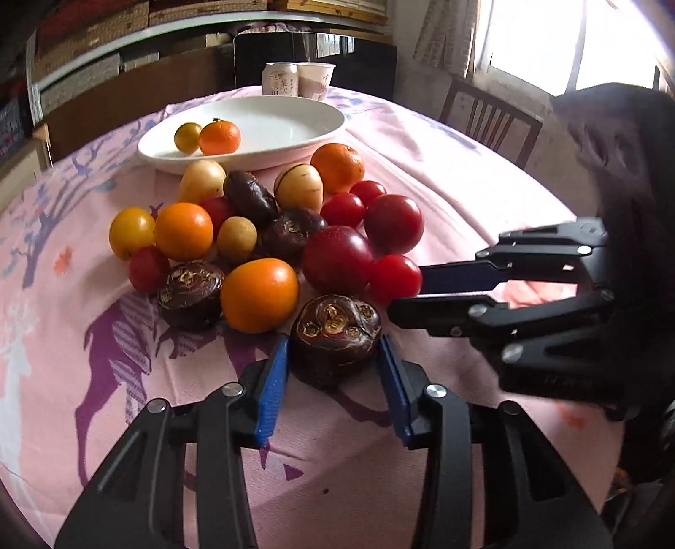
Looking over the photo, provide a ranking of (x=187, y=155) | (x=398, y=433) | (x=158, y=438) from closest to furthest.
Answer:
(x=158, y=438), (x=398, y=433), (x=187, y=155)

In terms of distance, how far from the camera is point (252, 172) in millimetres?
221

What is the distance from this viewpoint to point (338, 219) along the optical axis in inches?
6.84

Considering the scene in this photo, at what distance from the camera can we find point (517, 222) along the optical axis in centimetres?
22.9

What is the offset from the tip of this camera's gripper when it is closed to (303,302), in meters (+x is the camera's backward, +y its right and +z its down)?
(-0.014, -0.017, -0.022)

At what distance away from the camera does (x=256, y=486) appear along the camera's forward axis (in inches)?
3.19

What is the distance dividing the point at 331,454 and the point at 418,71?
173.0 centimetres

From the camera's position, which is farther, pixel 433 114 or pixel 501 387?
pixel 433 114

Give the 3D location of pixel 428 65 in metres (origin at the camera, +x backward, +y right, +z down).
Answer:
(-1.048, 0.549, -1.231)

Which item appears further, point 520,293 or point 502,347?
point 520,293

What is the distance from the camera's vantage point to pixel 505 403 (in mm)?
66

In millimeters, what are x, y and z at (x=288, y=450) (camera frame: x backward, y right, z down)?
(-95, -20, 75)

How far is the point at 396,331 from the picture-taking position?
13.8cm

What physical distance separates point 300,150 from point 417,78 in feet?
5.025

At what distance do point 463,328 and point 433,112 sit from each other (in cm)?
162.4

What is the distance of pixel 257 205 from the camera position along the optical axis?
15.7 centimetres

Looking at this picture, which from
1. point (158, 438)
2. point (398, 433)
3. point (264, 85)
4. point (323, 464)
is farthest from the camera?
point (264, 85)

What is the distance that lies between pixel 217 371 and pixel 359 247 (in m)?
0.095

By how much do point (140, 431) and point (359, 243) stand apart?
4.88 inches

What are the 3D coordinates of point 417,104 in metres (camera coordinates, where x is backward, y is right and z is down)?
(-1.279, 0.513, -1.064)

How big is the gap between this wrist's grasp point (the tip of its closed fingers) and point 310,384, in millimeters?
24

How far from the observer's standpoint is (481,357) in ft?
0.414

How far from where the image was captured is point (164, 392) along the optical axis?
0.330 ft

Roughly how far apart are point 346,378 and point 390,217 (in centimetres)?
9.7

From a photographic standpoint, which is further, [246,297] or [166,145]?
[166,145]

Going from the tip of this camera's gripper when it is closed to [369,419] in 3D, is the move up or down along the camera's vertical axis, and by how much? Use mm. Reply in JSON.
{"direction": "down", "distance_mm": 30}

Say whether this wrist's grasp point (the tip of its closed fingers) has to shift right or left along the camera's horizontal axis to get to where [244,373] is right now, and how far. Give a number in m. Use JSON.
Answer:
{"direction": "left", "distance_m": 0.034}
